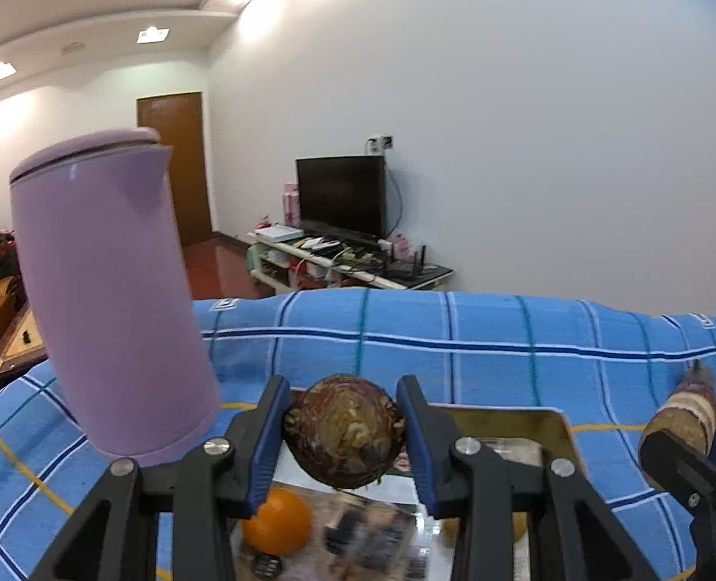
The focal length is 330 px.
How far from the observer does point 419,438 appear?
0.085 meters

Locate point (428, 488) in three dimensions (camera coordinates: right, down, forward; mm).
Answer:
(18, 50, 70)

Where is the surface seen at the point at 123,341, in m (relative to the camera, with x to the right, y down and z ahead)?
(-0.145, 0.030, 0.163)

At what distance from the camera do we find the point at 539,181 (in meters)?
1.138

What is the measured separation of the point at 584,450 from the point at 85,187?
38.2 cm

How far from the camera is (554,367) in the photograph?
255mm

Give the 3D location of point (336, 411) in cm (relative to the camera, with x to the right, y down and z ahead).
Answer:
(-0.6, 3.7, 9.6)

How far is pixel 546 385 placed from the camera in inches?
9.73

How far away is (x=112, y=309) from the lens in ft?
0.505

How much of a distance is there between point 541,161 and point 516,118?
210mm

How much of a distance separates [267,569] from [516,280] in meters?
1.445

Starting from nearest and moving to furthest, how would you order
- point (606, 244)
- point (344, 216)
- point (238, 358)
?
point (238, 358), point (606, 244), point (344, 216)

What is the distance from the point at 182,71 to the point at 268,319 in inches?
179.60

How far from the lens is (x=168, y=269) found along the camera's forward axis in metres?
0.194

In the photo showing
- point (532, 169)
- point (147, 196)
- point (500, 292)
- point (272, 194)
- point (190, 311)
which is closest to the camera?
point (147, 196)

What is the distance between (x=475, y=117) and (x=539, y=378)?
136.7 centimetres

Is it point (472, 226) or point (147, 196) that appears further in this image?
point (472, 226)

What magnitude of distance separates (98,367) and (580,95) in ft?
4.888

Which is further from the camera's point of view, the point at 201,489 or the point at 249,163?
the point at 249,163

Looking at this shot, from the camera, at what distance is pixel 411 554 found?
138 mm

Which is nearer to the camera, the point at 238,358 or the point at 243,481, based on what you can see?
the point at 243,481

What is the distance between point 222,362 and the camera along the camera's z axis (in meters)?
0.300

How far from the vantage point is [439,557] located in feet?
0.440
